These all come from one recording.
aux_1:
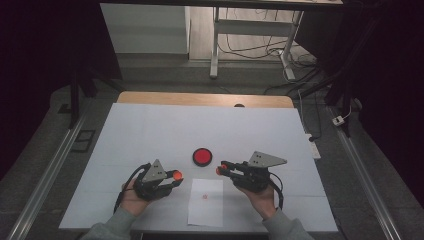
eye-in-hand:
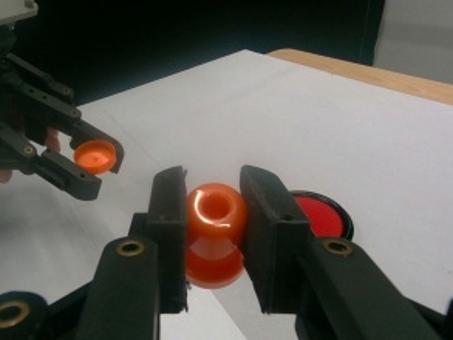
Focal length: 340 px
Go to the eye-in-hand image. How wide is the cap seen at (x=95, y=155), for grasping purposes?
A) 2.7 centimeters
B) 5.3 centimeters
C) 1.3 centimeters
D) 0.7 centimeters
A)
